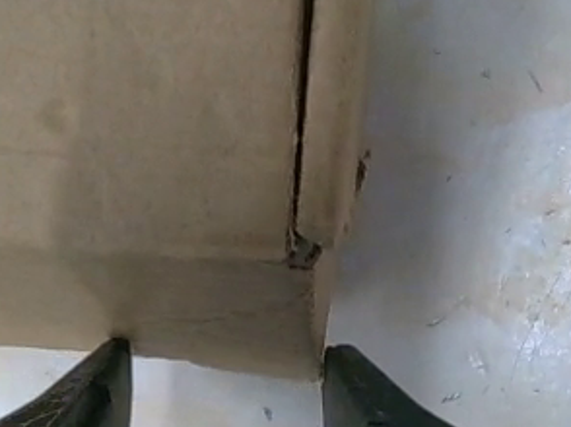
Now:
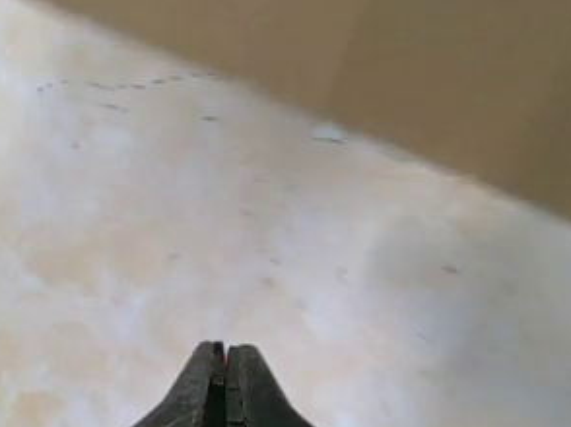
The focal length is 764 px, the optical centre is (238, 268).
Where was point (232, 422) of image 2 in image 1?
on the gripper
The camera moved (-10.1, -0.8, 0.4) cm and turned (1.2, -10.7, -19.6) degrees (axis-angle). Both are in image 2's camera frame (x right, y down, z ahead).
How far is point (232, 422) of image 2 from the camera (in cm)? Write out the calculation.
In image 1: it moves with the camera, so can't triangulate
Depth by eye ≈ 10.4 cm
